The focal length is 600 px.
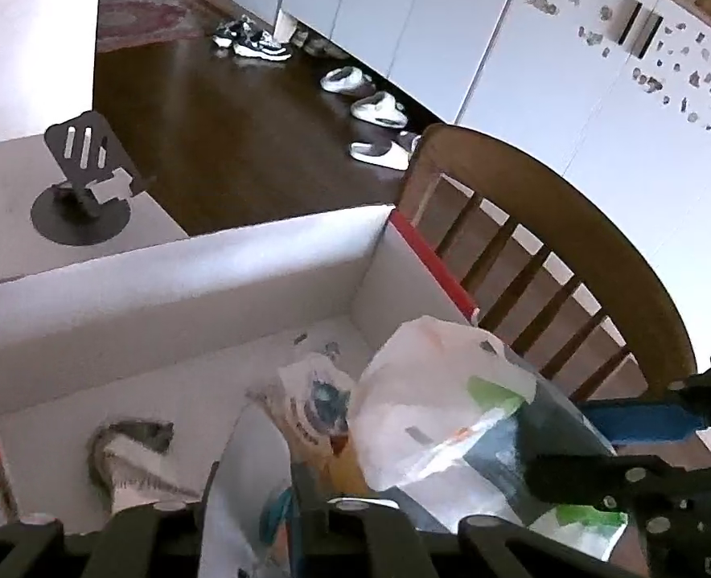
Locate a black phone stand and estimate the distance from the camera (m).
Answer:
(84, 182), 0.408 m

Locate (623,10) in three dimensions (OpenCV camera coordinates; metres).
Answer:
(0.785, -0.787, 1.460)

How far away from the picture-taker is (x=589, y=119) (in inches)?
65.84

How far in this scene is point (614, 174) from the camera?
1.68 m

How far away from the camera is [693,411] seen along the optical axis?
0.702ft

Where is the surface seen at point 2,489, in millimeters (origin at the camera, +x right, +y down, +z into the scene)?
(-141, 81, 204)

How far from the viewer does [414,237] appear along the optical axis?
0.39 m

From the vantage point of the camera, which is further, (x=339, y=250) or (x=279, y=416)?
(x=339, y=250)

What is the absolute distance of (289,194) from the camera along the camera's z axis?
1.82 metres

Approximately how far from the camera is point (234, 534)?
0.330ft

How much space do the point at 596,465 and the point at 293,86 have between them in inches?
91.46

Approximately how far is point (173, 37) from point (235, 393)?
238.4 centimetres

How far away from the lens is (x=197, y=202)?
166.9 cm

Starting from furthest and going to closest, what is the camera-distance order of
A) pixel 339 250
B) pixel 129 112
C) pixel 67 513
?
pixel 129 112
pixel 339 250
pixel 67 513

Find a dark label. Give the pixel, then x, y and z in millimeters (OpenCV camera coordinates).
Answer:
(417, 432), at (21, 47, 197)

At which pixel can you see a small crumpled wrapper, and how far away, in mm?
[135,448], 292 mm

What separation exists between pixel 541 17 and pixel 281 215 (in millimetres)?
1008

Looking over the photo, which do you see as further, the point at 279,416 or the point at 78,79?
the point at 78,79

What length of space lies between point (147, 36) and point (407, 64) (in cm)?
109.8

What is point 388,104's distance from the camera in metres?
2.23
